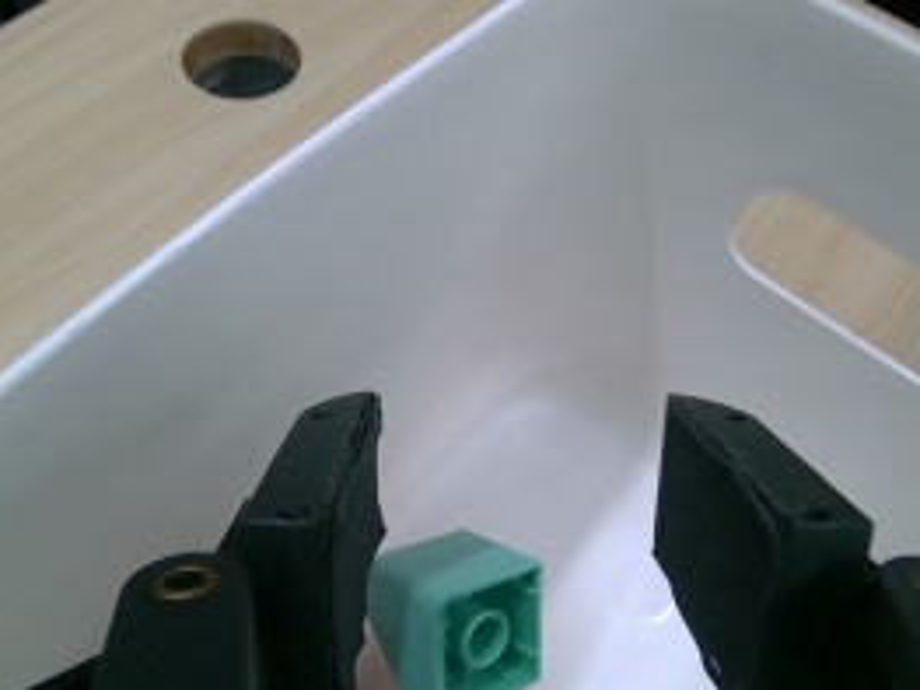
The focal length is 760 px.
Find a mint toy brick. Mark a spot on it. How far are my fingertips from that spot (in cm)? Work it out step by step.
Where the fingertips would meet: pixel (522, 471), depth ≈ 11.4 cm
Mint toy brick: pixel (456, 586), depth ≈ 16.8 cm
Forward = object depth − fingertip depth = 16.8 − 11.4 = 5.4 cm
Right of the fingertips ≈ -1.0 cm
Down from the fingertips ≈ 2.9 cm
Straight-line distance = √(forward² + right² + down²) = √(5.4² + (-1.0)² + 2.9²) = 6.2 cm
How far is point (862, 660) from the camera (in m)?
0.07
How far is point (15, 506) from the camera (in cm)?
10.1
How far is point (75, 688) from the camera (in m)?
0.07
